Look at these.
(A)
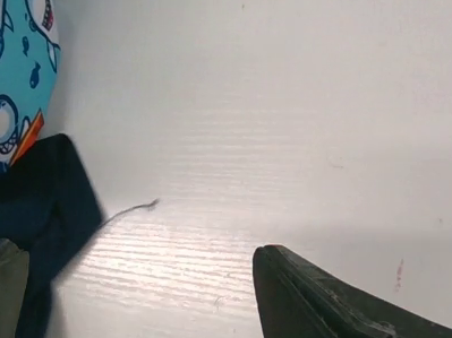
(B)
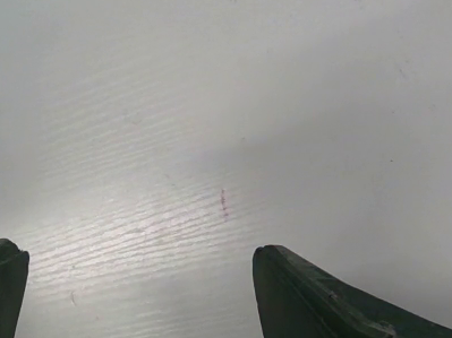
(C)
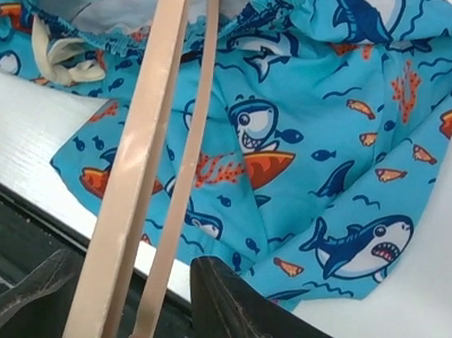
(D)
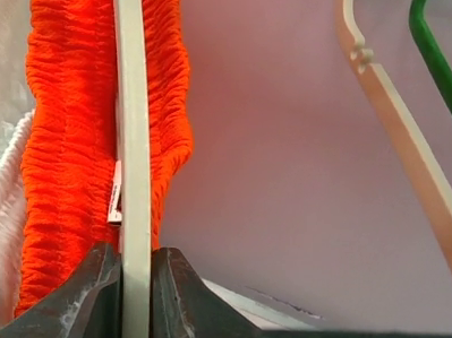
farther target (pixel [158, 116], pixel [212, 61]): pixel [212, 61]
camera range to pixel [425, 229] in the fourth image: 45.6 centimeters
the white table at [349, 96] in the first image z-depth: 30.5 centimeters
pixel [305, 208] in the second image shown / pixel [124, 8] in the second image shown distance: 15.3 centimeters
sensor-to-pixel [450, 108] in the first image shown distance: 29.4 centimeters
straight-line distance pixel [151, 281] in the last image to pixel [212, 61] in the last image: 30.6 centimeters
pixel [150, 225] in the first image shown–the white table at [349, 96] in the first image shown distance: 14.0 centimeters
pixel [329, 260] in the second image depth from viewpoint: 24.4 centimeters
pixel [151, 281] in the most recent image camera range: 12.0 centimeters
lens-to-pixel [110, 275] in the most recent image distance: 11.1 centimeters
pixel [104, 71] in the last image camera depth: 16.5 centimeters
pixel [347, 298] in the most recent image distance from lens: 56.6 centimeters
